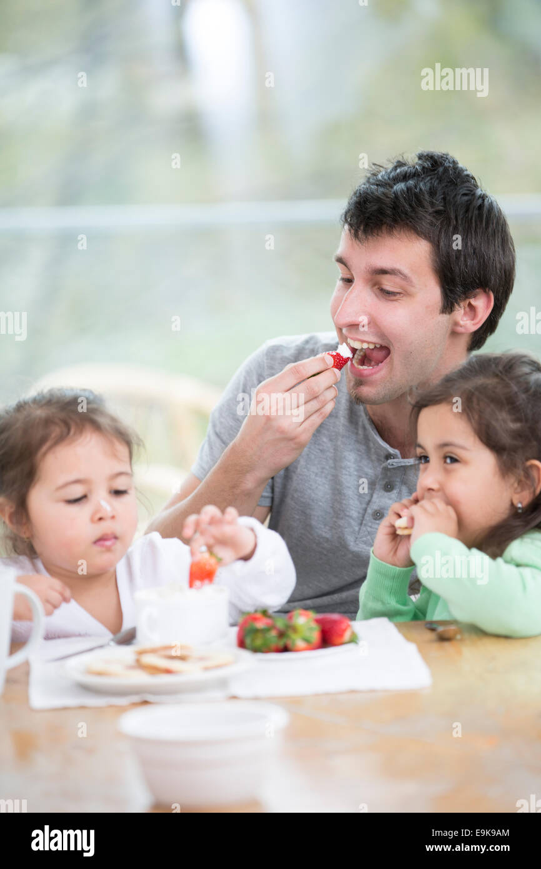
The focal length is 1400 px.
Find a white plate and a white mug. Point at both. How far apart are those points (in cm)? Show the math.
White plate: at (148, 679), depth ≈ 136.1 cm
White mug: at (182, 614), depth ≈ 147.5 cm
Difference in the image plane ≈ 5.4 cm
Depth difference = 147.5 - 136.1 = 11.4 cm
Straight-line distance = √(difference in the image plane² + depth difference²) = √(5.4² + 11.4²) = 12.6 cm
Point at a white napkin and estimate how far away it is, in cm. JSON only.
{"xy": [258, 681], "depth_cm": 142.3}
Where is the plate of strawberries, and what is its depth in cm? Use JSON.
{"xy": [294, 634], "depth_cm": 149.3}
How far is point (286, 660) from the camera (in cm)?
147.6
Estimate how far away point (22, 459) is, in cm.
177.1
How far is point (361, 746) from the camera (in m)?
1.28
